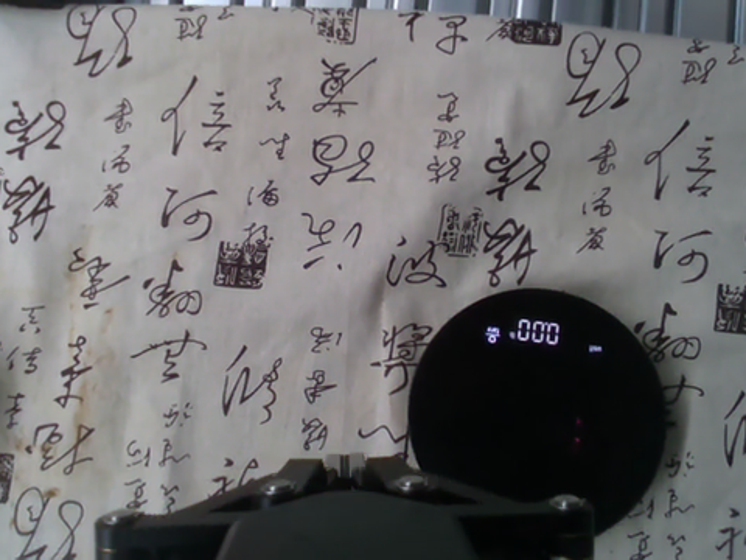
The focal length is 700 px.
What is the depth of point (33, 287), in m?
0.44
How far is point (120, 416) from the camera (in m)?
0.43
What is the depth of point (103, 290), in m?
0.44
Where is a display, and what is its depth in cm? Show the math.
Position in the image: (536, 419)
Edges: (423, 355), (662, 440)
Apparent size = sqrt((662 - 423)**2 + (440 - 355)**2) = 254 px
Physical size ~ 14.3 cm
Distance from the camera = focal length * physical size / apparent size = 700 * 14.3 / 254 = 39.4 cm
